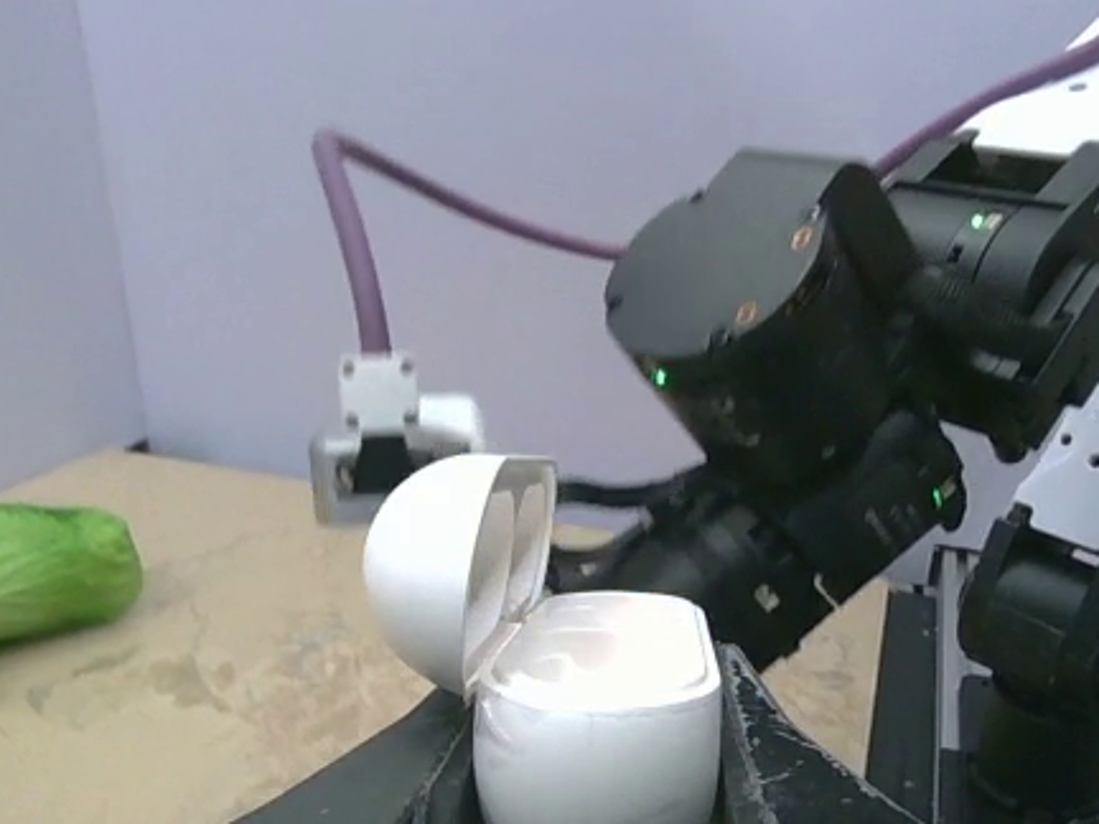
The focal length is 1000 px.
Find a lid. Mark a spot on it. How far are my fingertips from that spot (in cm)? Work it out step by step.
Where the fingertips would meet: at (615, 675), depth: about 14.8 cm
Lid: at (459, 542), depth: about 9.1 cm
Ahead = object depth - fingertip depth = 9.1 - 14.8 = -5.7 cm
Right of the fingertips: about -1.1 cm
Down from the fingertips: about -2.2 cm
Straight-line distance = sqrt(ahead^2 + right^2 + down^2) = sqrt((-5.7)^2 + (-1.1)^2 + (-2.2)^2) = 6.2 cm
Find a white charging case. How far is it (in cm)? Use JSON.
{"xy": [594, 687], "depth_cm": 9.2}
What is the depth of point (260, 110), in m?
0.79
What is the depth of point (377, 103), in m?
0.76
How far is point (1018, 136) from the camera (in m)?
0.31
